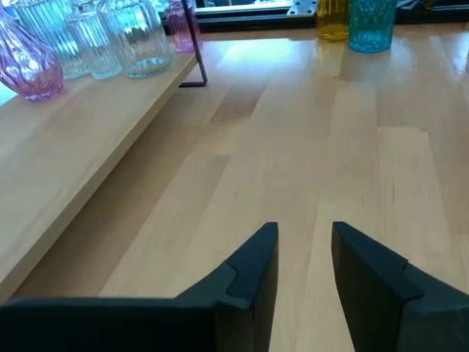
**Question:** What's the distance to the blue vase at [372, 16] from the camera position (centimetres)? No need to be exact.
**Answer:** 43 centimeters

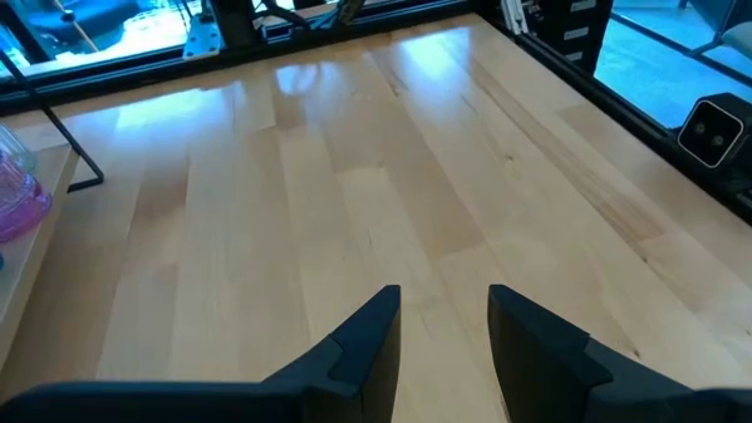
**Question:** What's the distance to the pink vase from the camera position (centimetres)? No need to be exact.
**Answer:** 30 centimeters

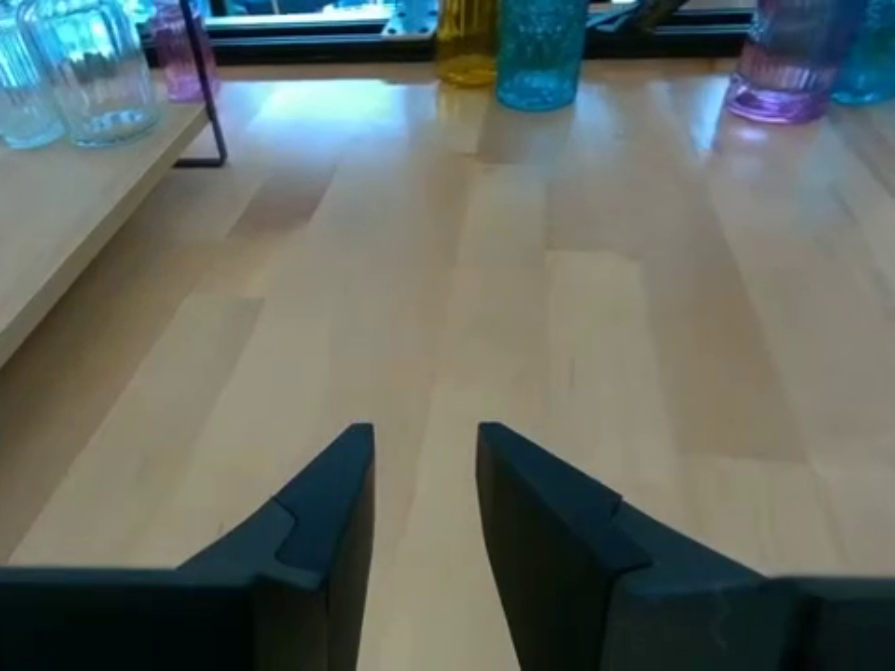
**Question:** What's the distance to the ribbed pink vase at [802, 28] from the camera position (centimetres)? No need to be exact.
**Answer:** 38 centimeters

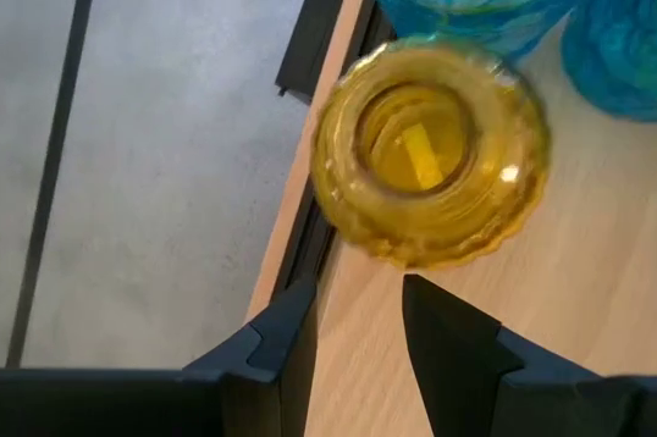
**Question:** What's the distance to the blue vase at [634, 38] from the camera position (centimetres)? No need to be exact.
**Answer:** 11 centimeters

